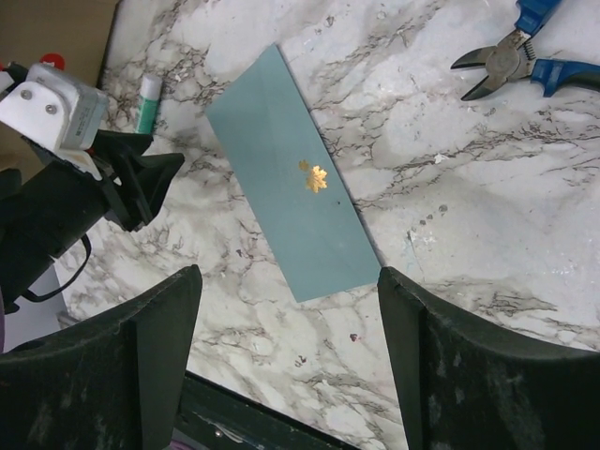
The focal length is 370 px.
How big is the teal paper along its longest side?
A) 21.9 centimeters B) 39.8 centimeters
A) 21.9 centimeters
The small tube is how far from the camera?
A) 40.1 centimeters B) 77.4 centimeters C) 149.1 centimeters D) 20.8 centimeters
A) 40.1 centimeters
distance camera the teal paper
A) 3.6 centimeters B) 7.6 centimeters C) 34.0 centimeters D) 16.1 centimeters
C) 34.0 centimeters
